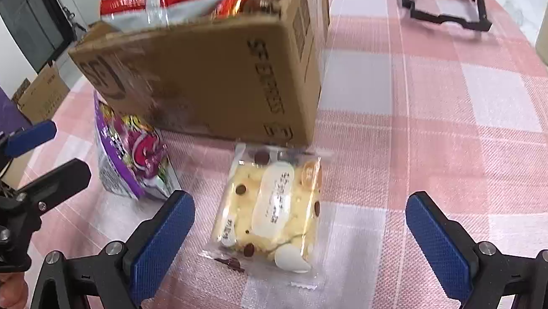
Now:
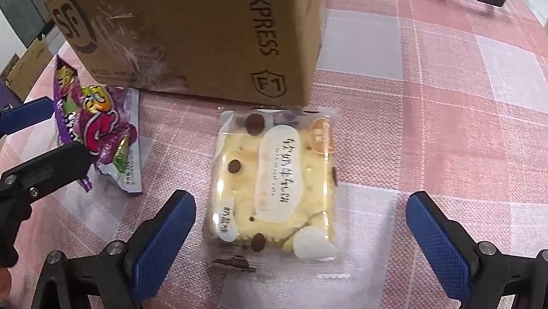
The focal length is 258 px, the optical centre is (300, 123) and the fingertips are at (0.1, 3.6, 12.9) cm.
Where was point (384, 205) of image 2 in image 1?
[373, 220]
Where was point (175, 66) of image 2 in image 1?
[198, 115]
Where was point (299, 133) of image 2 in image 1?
[294, 170]
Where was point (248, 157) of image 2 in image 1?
[253, 184]
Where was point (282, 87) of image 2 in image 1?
[289, 134]
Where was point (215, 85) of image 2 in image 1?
[233, 130]
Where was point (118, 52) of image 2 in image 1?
[146, 101]
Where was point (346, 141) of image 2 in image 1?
[339, 169]
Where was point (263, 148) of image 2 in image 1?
[265, 178]
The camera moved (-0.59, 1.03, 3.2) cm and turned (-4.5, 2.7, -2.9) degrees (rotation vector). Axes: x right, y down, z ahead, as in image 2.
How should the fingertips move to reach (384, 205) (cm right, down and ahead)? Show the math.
In image 1: (373, 220)
Lens distortion: small
Without the rotation = (373, 220) rotated by (4.5, -2.7, 2.9) degrees = (354, 200)
Shift in x = 354 - 384 = -30 px
Pixels from centre = 354 - 300 = 54 px
Depth = (focal length * move right - pixels from centre * move ahead) / shift = (258 * (-0.59) - 54 * 3.2) / (-30) = (-152.22 - 172.8) / (-30) = -325.02 / (-30) = 10.8 cm
Right of the camera ≈ 3.8 cm
Down from the camera ≈ 3.7 cm
From the fingertips = (right, down, depth) - fingertips = (3.8, 3.7, 10.8) - (0.1, 3.6, 12.9) = (3.7, 0.1, -2.1) cm
Between the fingers? maybe
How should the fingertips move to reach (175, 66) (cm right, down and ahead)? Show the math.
In image 1: (198, 115)
Lens distortion: too large to triangulate
Depth ≈ 13.1 cm
Right of the camera ≈ -7.1 cm
Down from the camera ≈ -3.3 cm
From the fingertips = (right, down, depth) - fingertips = (-7.1, -3.3, 13.1) - (0.1, 3.6, 12.9) = (-7.2, -6.9, 0.2) cm
Between the fingers? no
